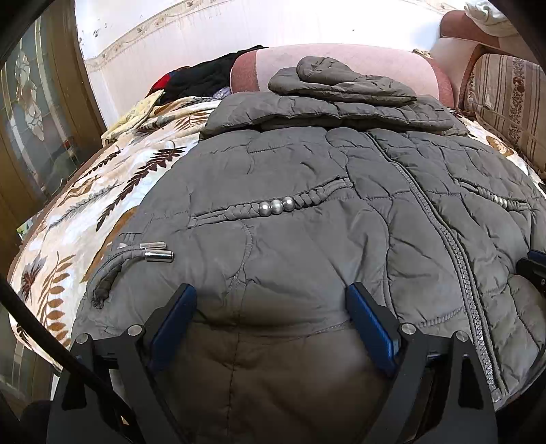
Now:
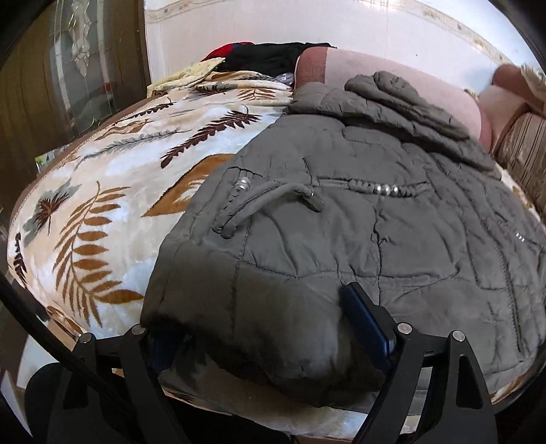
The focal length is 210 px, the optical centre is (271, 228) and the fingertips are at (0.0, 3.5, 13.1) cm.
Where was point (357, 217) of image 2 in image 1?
[209, 259]
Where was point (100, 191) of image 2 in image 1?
[58, 261]
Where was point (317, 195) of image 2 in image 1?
[171, 245]
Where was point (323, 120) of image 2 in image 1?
[231, 136]
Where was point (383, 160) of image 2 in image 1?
[286, 165]
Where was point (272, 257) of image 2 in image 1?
[122, 318]
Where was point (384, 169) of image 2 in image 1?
[282, 178]
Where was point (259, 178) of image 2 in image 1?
[138, 237]
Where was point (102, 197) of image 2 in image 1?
[59, 267]
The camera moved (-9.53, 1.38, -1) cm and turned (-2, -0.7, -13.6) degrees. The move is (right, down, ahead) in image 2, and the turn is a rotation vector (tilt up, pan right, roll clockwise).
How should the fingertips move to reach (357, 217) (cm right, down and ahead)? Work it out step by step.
Match in image 1: (209, 259)
Lens distortion: small
Corrected for the turn = (209, 259) rotated by (2, 0.7, 13.6) degrees = (207, 237)
Disparity in x = 207 - 357 = -150 px
Pixels from centre = 207 - 271 = -64 px
Depth = (focal length * move right - pixels from centre * move ahead) / disparity = (210 * (-9.53) - (-64) * (-1)) / (-150) = (-2001.3 - 64) / (-150) = -2065.3 / (-150) = 13.8 cm
Right of the camera ~ 5.9 cm
Down from the camera ~ -0.7 cm
From the fingertips = (right, down, depth) - fingertips = (5.9, -0.7, 13.8) - (0.0, 3.5, 13.1) = (5.9, -4.2, 0.7) cm
Between the fingers? no
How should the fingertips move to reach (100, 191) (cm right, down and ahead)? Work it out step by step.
Match in image 1: (58, 261)
Lens distortion: too large to triangulate
Depth by eye ~ 19.5 cm
Right of the camera ~ -21.5 cm
Down from the camera ~ -4.6 cm
From the fingertips = (right, down, depth) - fingertips = (-21.5, -4.6, 19.5) - (0.0, 3.5, 13.1) = (-21.5, -8.1, 6.4) cm
Between the fingers? no
